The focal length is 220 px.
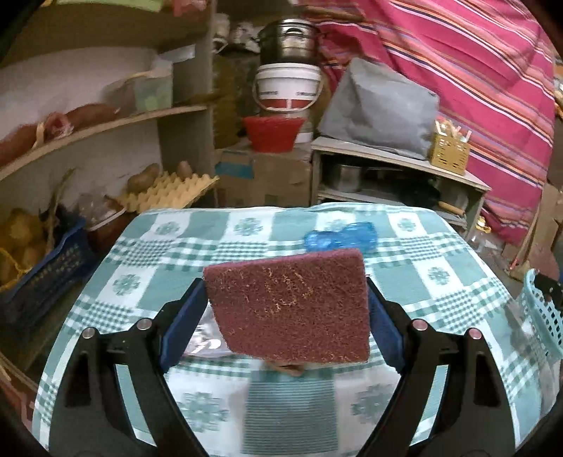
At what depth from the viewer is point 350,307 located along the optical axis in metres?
0.085

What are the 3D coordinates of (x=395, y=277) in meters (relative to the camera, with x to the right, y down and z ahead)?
(0.168, 0.079, 0.282)

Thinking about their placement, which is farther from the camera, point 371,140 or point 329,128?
point 329,128

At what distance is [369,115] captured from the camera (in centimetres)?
72.5

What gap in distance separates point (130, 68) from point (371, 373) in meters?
0.961

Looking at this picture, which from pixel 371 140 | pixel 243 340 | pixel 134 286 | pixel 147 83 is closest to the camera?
pixel 243 340

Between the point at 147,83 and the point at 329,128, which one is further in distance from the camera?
the point at 329,128

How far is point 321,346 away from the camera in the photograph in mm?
91

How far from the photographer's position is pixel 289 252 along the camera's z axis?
0.332 m

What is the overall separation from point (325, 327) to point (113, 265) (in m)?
0.355

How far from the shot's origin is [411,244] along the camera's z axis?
1.149ft

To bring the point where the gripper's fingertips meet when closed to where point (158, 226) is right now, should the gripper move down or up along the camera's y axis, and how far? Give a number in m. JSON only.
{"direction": "up", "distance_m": 0.029}

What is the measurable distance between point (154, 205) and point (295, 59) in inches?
31.10

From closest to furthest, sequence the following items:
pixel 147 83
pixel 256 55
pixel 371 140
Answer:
pixel 147 83, pixel 371 140, pixel 256 55

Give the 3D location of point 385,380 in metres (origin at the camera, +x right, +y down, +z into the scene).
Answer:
(0.103, 0.155, 0.155)

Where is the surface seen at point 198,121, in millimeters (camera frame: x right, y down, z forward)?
(-292, -360, 664)

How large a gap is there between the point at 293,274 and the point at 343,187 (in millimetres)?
850

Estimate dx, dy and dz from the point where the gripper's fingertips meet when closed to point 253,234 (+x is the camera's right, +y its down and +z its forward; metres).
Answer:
(-0.048, -0.016, 0.240)

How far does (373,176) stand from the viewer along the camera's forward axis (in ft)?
3.309

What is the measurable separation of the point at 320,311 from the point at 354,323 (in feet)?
0.055

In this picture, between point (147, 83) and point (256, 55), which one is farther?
point (256, 55)

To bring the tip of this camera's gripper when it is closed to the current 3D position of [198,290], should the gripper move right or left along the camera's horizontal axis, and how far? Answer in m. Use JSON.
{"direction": "left", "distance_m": 0.041}

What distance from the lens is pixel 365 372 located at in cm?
16.7

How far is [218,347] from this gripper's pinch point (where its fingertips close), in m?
0.114

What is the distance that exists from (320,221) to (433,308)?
9.81 inches

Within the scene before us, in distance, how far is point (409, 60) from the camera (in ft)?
2.300

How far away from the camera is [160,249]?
0.322 meters
